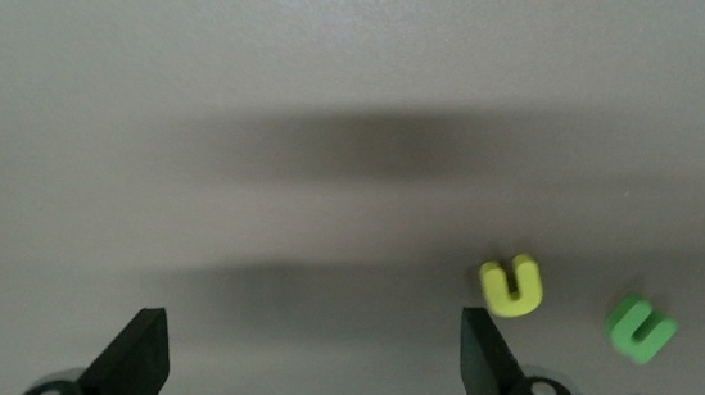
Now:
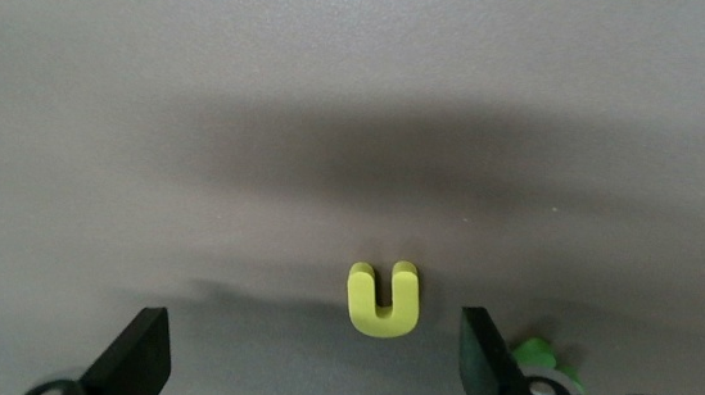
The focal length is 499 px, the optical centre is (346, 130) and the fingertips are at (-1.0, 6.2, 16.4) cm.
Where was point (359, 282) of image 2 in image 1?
[493, 277]
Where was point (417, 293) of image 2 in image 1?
[539, 276]
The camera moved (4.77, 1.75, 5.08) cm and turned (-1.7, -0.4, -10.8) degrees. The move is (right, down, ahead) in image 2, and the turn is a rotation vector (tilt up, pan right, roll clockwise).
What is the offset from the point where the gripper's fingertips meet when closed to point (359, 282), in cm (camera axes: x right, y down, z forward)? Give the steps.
Same point in image 1: (493, 277)
Lens distortion: small
Without the rotation = (493, 277) rotated by (1.7, 0.4, 10.8) degrees = (467, 286)
Shift in x = 467 - 359 = 108 px
Pixels from centre = 467 - 346 = 121 px
Depth = (focal length * move right - pixels from centre * move ahead) / shift = (499 * 4.77 - 121 * 5.08) / 108 = (2380.23 - 614.68) / 108 = 1765.55 / 108 = 16.3 cm
Right of the camera = (x - centre x) * depth / focal length = (359 - 346) * 16.3 / 499 = 0.4 cm
Down from the camera = (y - centre y) * depth / focal length = (282 - 130) * 16.3 / 499 = 5.0 cm
From the fingertips = (right, down, depth) - fingertips = (0.4, 5.0, 16.3) - (-1.0, 6.2, 16.4) = (1.4, -1.2, -0.1) cm
Between the fingers? maybe
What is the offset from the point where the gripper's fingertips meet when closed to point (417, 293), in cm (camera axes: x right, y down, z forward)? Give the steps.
Same point in image 1: (539, 276)
Lens distortion: small
Without the rotation = (539, 276) rotated by (1.7, 0.4, 10.8) degrees = (512, 294)
Shift in x = 512 - 417 = 95 px
Pixels from centre = 512 - 346 = 166 px
Depth = (focal length * move right - pixels from centre * move ahead) / shift = (499 * 4.77 - 166 * 5.08) / 95 = (2380.23 - 843.28) / 95 = 1536.95 / 95 = 16.2 cm
Right of the camera = (x - centre x) * depth / focal length = (417 - 346) * 16.2 / 499 = 2.3 cm
Down from the camera = (y - centre y) * depth / focal length = (293 - 130) * 16.2 / 499 = 5.3 cm
From the fingertips = (right, down, depth) - fingertips = (2.3, 5.3, 16.2) - (-1.0, 6.2, 16.4) = (3.3, -0.9, -0.2) cm
Between the fingers? maybe
